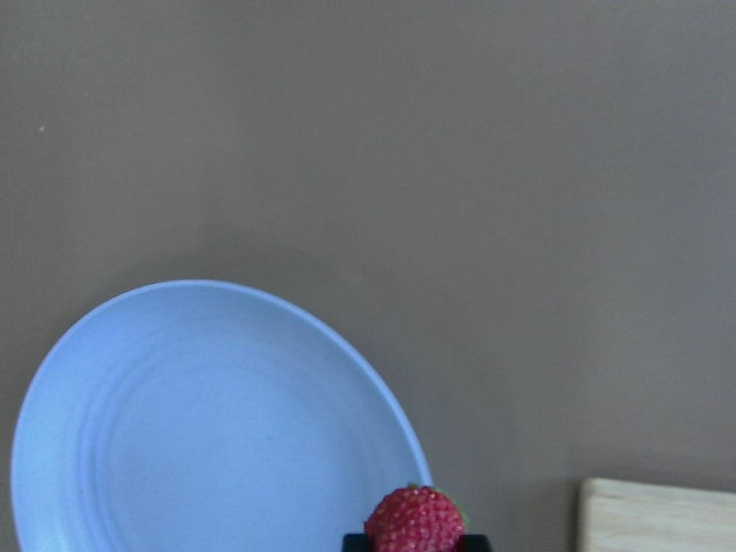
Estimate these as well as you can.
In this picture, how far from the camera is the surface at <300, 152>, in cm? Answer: Depth: 25.9 centimetres.
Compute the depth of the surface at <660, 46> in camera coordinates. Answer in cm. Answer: 22.1 centimetres or so.
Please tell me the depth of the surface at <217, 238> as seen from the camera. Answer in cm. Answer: I'd say 27.1 centimetres.
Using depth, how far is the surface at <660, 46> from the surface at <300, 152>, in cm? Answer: Roughly 16.3 centimetres.
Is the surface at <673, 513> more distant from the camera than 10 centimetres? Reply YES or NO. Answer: YES
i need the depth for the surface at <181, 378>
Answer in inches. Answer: Somewhere near 10.9 inches.
